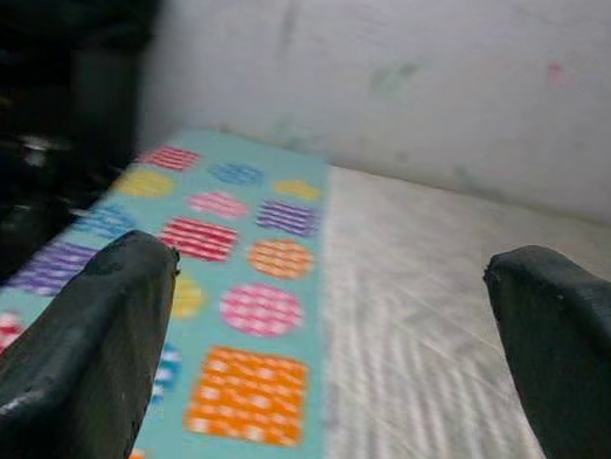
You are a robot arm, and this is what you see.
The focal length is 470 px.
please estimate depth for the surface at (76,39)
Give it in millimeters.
891 millimeters
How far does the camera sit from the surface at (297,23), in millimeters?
1200 millimeters
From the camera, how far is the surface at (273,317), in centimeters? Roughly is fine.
67 centimeters
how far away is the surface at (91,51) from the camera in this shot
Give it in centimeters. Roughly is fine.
92 centimeters
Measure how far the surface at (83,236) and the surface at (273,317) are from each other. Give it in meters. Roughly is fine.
0.34 meters
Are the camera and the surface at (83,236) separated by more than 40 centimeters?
Yes
